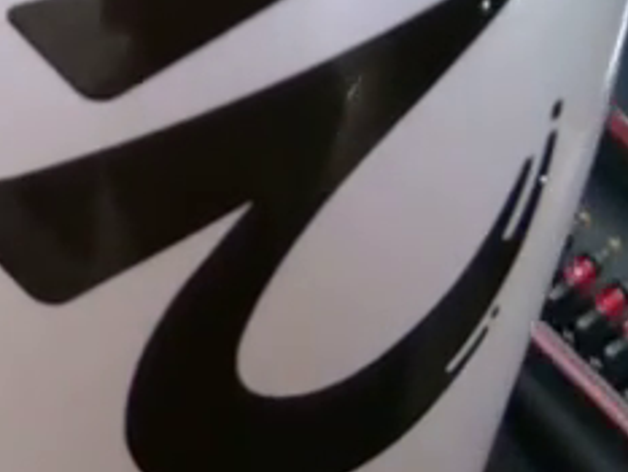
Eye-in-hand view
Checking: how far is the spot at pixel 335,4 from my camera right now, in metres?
0.056 m
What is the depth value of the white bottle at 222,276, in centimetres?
6.0 cm
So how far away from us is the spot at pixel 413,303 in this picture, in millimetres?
67 mm
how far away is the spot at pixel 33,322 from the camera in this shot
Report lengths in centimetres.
6.0 cm
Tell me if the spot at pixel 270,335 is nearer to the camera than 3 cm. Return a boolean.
false
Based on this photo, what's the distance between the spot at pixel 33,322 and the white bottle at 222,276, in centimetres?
1.4 cm
